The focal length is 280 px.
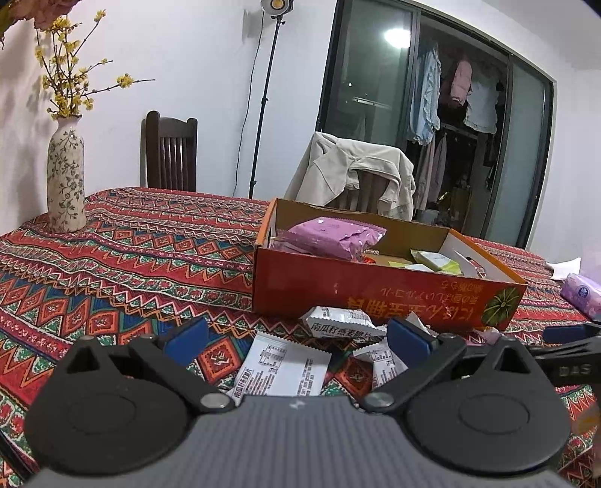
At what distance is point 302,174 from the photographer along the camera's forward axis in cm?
125.5

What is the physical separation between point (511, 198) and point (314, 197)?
221.3 centimetres

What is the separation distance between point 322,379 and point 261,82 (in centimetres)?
188.1

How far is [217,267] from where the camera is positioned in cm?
34.8

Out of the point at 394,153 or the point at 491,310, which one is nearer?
the point at 491,310

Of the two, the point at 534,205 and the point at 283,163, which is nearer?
the point at 283,163

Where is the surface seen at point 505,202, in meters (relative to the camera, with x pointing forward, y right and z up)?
(2.137, 1.997, 0.453)

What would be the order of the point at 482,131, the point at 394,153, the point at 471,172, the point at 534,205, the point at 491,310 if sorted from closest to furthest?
the point at 491,310 < the point at 394,153 < the point at 534,205 < the point at 482,131 < the point at 471,172

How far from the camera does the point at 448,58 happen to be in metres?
2.115

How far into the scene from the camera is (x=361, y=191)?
4.170ft

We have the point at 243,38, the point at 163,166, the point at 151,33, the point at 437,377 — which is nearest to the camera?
the point at 437,377

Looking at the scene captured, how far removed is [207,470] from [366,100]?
7.541ft

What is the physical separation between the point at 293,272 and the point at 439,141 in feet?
11.390

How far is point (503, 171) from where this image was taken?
2011 millimetres

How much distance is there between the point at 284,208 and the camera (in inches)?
17.96

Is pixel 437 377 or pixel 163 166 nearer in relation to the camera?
pixel 437 377

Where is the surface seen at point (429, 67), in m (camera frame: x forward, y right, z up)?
(2.101, 1.282, 1.792)

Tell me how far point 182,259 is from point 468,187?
13.914 ft

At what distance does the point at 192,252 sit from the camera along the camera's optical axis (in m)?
0.374

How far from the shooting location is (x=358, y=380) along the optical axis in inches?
8.03

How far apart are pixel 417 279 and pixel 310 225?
0.382 feet

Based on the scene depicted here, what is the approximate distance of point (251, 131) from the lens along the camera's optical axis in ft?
5.673

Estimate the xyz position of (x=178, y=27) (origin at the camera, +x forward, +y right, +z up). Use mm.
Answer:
(712, -435, 809)
